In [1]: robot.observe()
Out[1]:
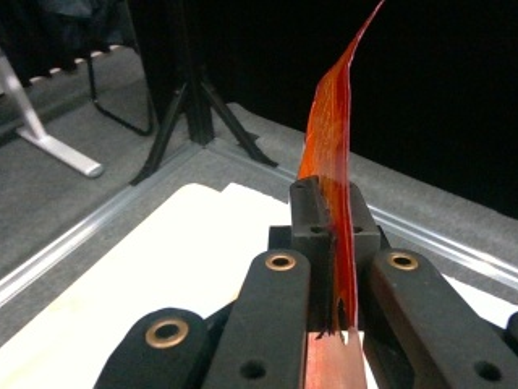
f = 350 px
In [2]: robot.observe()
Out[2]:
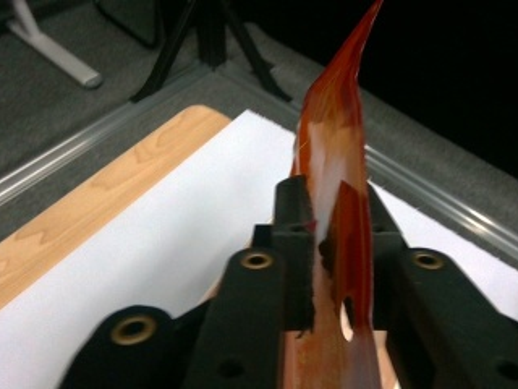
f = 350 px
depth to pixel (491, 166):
123.0 cm
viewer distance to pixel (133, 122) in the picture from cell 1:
174.9 cm
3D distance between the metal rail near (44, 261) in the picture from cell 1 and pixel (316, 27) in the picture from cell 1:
117.8 cm
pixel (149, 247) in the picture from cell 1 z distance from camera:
46.5 cm
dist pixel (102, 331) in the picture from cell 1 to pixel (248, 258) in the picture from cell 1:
16.9 cm
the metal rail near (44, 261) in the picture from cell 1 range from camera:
117.2 cm
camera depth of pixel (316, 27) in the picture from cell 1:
119.2 cm
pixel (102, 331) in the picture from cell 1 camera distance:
37.2 cm
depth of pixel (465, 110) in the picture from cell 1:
105.2 cm
